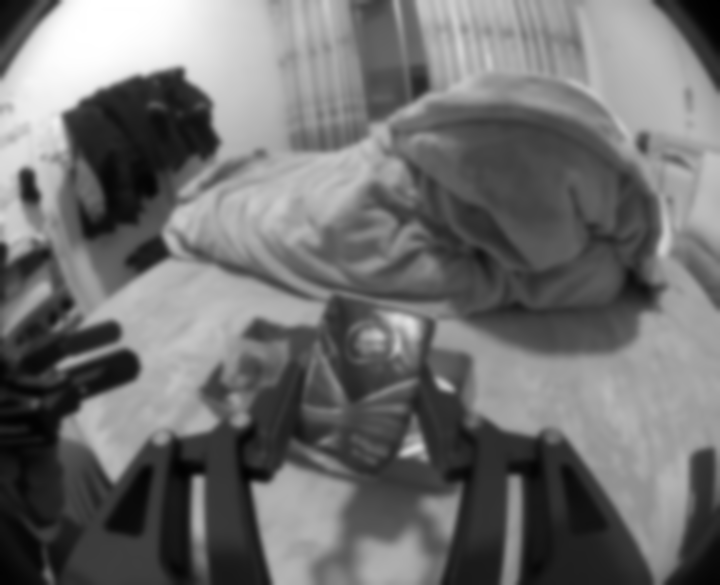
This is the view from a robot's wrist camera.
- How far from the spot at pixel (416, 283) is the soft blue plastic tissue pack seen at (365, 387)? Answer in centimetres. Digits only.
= 32.2
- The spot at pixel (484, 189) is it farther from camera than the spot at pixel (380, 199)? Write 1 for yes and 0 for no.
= 0
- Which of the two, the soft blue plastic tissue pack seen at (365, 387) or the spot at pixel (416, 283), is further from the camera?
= spot at pixel (416, 283)
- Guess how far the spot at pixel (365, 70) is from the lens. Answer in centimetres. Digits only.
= 217.8
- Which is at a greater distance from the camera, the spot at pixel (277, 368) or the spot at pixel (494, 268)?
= spot at pixel (494, 268)
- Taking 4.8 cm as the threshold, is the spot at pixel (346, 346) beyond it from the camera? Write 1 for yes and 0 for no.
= 1
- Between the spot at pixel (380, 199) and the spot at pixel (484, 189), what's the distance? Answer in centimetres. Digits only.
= 16.8
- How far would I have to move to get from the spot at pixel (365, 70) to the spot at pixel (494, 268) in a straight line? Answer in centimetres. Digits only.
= 291.3
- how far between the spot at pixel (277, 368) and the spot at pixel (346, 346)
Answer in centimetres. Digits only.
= 17.8
